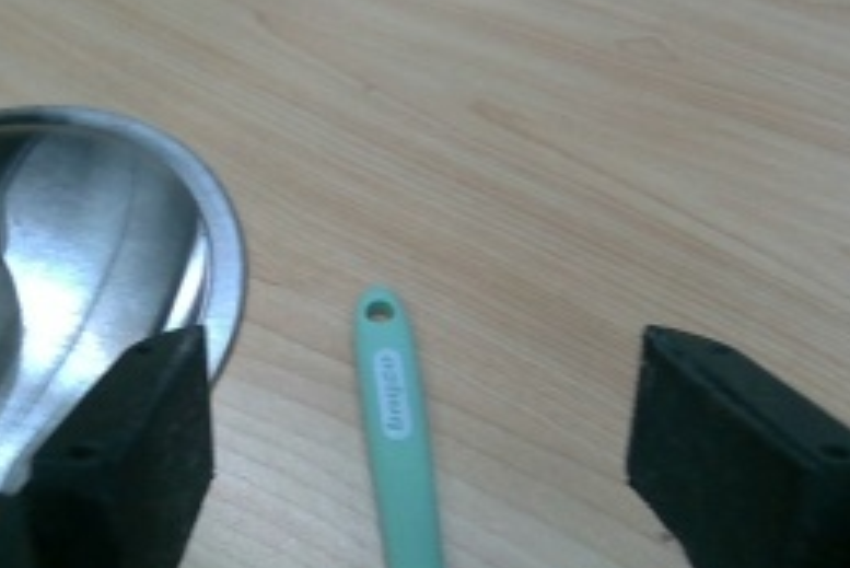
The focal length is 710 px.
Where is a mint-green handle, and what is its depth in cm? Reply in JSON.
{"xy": [385, 352], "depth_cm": 18.0}
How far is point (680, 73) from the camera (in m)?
0.24
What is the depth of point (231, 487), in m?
0.17
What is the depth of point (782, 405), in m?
0.08
